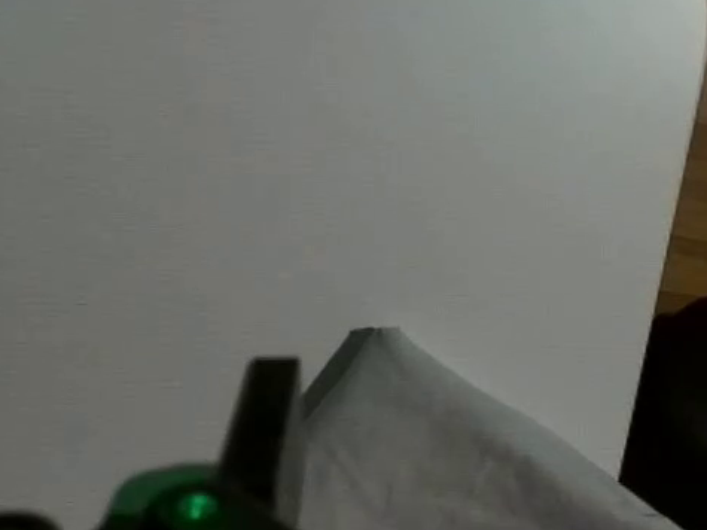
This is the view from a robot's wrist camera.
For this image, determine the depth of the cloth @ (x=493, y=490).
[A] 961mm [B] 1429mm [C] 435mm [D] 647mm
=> C
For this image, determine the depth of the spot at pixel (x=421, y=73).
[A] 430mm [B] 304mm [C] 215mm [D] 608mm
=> A
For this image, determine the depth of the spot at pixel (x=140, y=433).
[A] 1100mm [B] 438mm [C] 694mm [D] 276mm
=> B
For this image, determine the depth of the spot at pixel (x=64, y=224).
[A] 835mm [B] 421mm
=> B
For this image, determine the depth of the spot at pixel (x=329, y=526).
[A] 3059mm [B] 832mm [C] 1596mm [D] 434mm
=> D
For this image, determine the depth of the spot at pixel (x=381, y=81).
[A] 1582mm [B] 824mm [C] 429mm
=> C
